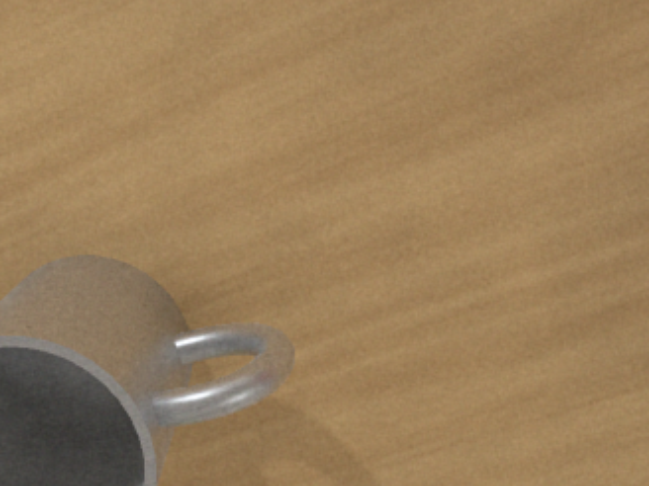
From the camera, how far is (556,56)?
26.1cm

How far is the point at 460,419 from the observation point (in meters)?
0.289

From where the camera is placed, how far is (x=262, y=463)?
291mm

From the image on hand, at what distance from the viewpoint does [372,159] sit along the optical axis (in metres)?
0.266

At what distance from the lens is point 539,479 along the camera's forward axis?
29.5 cm

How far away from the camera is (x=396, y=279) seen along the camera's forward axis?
276mm

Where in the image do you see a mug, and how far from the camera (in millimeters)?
(54, 429), 281 millimeters

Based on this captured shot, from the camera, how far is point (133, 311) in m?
0.241
